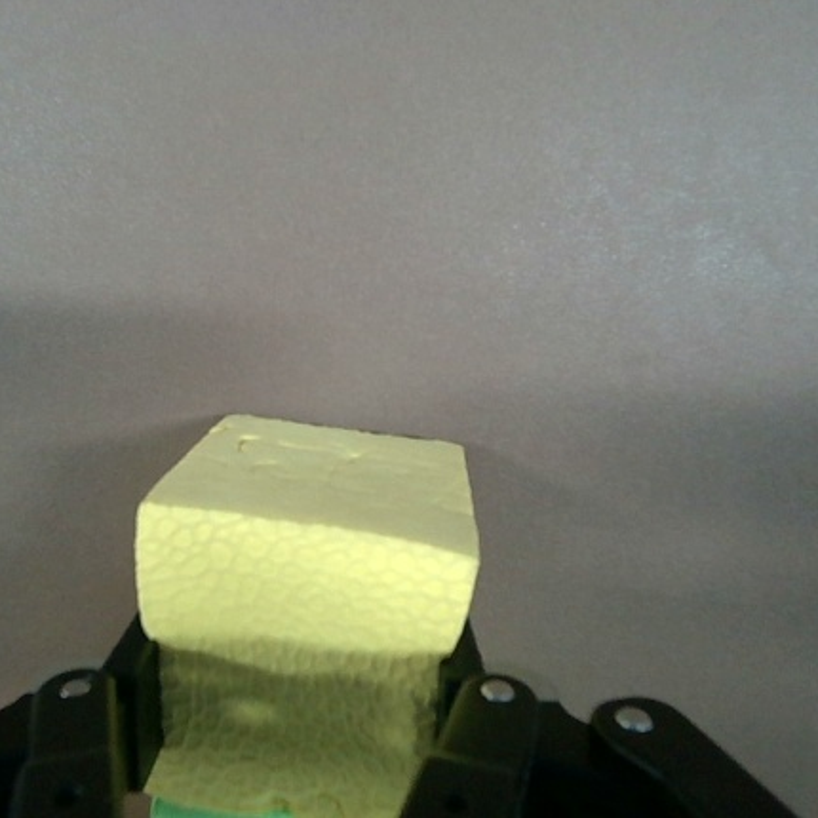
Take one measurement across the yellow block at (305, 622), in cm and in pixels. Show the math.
Physical size ≈ 5.5 cm
Opposite edges: (139, 601), (454, 641)
Apparent size = √((454 - 139)² + (641 - 601)²) = 318 px
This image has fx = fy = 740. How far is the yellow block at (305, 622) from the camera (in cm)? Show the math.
Depth = focal length · physical size / apparent size = 740 · 5.5 / 318 = 12.8 cm
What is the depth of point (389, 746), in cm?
12.8
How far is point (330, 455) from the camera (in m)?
0.160
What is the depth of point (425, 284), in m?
0.184
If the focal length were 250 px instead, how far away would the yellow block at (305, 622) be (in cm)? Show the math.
Depth = focal length · physical size / apparent size = 250 · 5.5 / 318 = 4.3 cm
